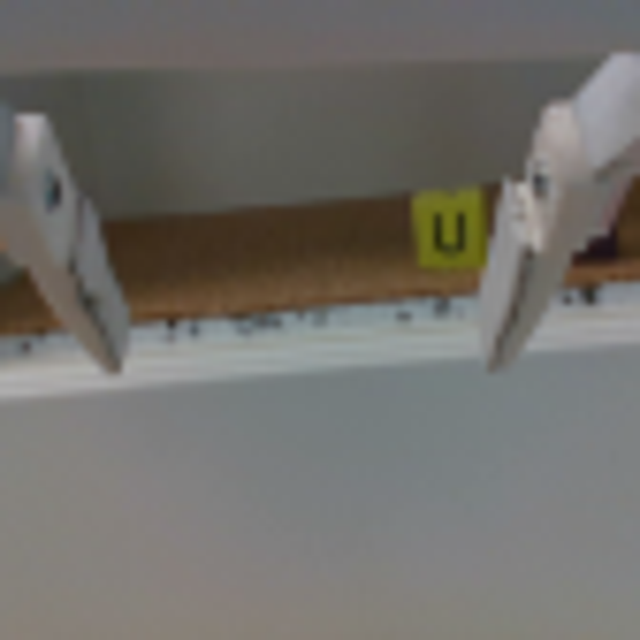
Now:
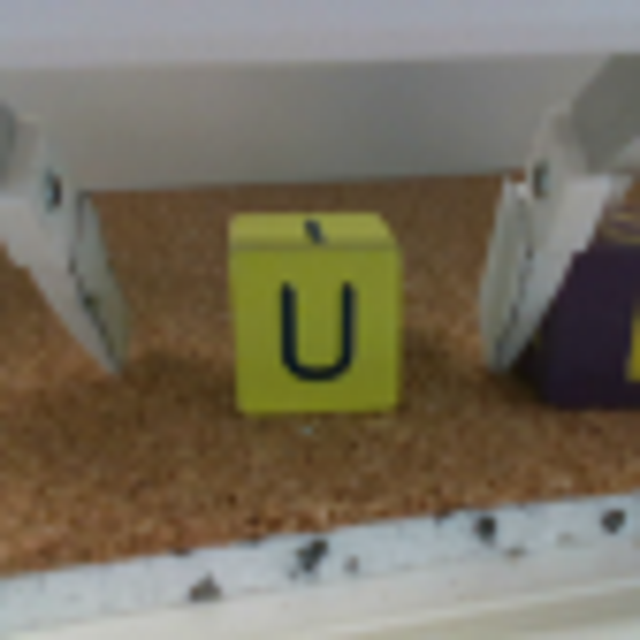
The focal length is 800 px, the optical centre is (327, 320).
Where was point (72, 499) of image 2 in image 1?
[357, 290]
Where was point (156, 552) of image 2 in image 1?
[387, 301]
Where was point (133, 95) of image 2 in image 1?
[365, 141]
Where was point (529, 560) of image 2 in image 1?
hidden
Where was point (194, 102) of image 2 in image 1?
[401, 143]
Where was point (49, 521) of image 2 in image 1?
[351, 294]
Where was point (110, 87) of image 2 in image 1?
[352, 138]
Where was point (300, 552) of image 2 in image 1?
[439, 306]
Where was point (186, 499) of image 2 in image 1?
[397, 289]
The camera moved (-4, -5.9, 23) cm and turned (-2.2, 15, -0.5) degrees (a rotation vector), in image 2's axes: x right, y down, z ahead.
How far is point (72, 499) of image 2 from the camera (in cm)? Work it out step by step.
Match in image 1: (357, 290)
Lens distortion: small
With the camera's turn undone = (357, 290) rotated by (2.2, -15, 0.5) degrees = (145, 257)
Shift in y = 257 − 499 = -242 px
Pixels from centre = 257 − 320 = -63 px
Depth = (focal length × move down − pixels from centre × move ahead) / shift = (800 × (-5.9) − (-63) × 23) / (-242) = (-4720 − (-1449)) / (-242) = -3271 / (-242) = 13.5 cm
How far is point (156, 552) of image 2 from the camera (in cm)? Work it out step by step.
Match in image 1: (387, 301)
Lens distortion: small
With the camera's turn undone = (387, 301) rotated by (2.2, -15, 0.5) degrees = (176, 269)
Shift in y = 269 − 552 = -283 px
Pixels from centre = 269 − 320 = -51 px
Depth = (focal length × move down − pixels from centre × move ahead) / shift = (800 × (-5.9) − (-51) × 23) / (-283) = (-4720 − (-1173)) / (-283) = -3547 / (-283) = 12.5 cm
